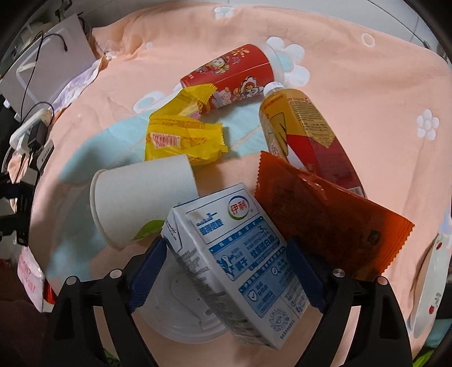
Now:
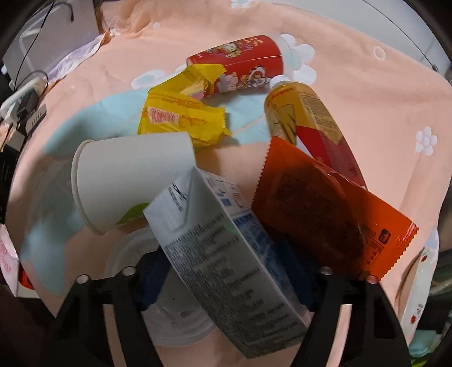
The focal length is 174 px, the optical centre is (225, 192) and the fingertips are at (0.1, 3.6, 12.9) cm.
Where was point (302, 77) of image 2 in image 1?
[296, 79]
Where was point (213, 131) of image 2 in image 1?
[211, 150]
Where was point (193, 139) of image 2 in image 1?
[193, 160]
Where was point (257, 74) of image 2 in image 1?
[248, 85]
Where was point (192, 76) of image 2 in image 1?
[186, 98]
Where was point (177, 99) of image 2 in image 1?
[176, 121]
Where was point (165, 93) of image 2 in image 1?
[164, 117]
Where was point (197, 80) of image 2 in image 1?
[191, 101]
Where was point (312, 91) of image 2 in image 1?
[303, 95]
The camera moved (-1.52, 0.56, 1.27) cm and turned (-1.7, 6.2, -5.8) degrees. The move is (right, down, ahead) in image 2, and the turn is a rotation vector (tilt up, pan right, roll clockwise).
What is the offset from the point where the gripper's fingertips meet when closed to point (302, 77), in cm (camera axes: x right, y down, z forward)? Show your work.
Same point in image 1: (296, 79)
Lens distortion: too large to triangulate
Depth: about 21.1 cm
Right of the camera: about 12.2 cm
Down from the camera: about -18.0 cm
Offset = (right, down, depth) - fingertips = (12.2, -18.0, 21.1) - (0.1, 3.6, 12.9) = (12.1, -21.6, 8.2) cm
Is that point where the fingertips would close? no
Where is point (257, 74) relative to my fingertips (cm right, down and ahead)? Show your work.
Same point in image 1: (248, 85)
Lens distortion: significant, but it mostly cancels in the depth
Without the rotation = (248, 85) rotated by (1.7, -6.2, 5.8) degrees = (240, 81)
Shift in x = 240 - 257 = -17 px
Pixels from centre = 240 - 225 = 15 px
Depth = (focal length * move right - pixels from centre * move ahead) / shift = (174 * (-1.52) - 15 * 1.27) / (-17) = (-264.48 - 19.05) / (-17) = -283.53 / (-17) = 16.7 cm
Right of the camera: about 3.7 cm
Down from the camera: about -13.7 cm
Offset = (right, down, depth) - fingertips = (3.7, -13.7, 16.7) - (0.1, 3.6, 12.9) = (3.6, -17.3, 3.8) cm
Is that point where the fingertips would close? no
